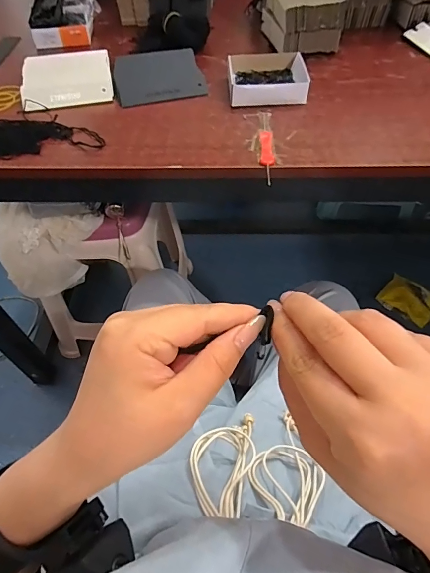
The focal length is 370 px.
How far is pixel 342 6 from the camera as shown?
570mm

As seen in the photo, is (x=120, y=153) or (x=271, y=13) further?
(x=271, y=13)

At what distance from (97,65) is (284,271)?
3.351ft

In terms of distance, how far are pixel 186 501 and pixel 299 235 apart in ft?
4.28

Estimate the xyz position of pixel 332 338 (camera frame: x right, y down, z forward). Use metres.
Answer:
(0.046, 0.020, 0.147)

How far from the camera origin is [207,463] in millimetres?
278

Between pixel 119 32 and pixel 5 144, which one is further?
pixel 119 32

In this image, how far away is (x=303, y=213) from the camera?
57.40 inches

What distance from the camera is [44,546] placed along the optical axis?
0.20 metres

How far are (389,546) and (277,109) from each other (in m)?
0.50

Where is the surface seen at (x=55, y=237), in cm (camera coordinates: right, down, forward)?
(-32.2, -9.9, 73.5)

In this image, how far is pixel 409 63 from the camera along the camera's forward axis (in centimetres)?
59.6

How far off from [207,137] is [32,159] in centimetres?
22.0

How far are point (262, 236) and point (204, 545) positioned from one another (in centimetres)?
136.2

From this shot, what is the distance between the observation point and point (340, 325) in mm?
149

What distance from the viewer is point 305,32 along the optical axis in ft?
1.94

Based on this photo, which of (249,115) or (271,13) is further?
(271,13)

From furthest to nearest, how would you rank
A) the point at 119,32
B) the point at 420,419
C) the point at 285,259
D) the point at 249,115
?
the point at 285,259, the point at 119,32, the point at 249,115, the point at 420,419

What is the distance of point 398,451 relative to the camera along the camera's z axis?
125mm

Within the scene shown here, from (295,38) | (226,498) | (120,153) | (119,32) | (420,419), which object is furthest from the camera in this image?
(119,32)

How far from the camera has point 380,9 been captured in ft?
2.21

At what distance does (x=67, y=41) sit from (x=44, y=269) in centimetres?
42.5

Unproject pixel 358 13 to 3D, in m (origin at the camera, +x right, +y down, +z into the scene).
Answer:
(0.249, -0.474, 0.675)
